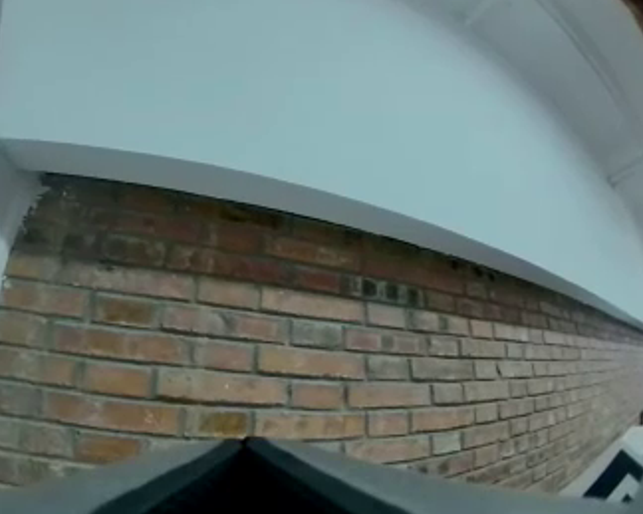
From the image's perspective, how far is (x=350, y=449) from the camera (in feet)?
1.744

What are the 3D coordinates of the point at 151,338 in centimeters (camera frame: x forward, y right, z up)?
(43.3, -28.0, -13.4)

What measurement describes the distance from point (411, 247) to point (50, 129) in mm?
823

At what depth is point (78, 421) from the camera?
32.3cm

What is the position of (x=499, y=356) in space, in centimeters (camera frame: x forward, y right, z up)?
(86.5, 55.4, -28.4)

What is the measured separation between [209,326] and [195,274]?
10.0cm

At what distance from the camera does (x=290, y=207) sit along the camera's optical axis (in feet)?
1.892

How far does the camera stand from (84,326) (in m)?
0.382

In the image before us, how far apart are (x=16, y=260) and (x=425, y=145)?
0.924 m

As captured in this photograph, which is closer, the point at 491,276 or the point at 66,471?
the point at 66,471

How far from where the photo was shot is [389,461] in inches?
22.22

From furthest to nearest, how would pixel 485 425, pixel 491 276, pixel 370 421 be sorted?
pixel 491 276, pixel 485 425, pixel 370 421

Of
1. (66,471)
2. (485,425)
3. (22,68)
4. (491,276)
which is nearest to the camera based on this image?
(66,471)

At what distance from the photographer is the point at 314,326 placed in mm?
593

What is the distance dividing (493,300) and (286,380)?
74.2cm

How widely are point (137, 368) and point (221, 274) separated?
0.746ft

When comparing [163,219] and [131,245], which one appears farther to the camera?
[163,219]

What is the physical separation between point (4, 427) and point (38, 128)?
491 mm

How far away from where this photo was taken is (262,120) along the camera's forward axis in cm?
52.5

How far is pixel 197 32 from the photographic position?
54.5 centimetres

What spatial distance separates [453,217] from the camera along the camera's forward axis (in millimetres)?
700

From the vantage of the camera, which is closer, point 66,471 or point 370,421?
point 66,471

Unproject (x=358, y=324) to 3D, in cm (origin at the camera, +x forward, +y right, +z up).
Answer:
(64.6, 8.2, -14.4)
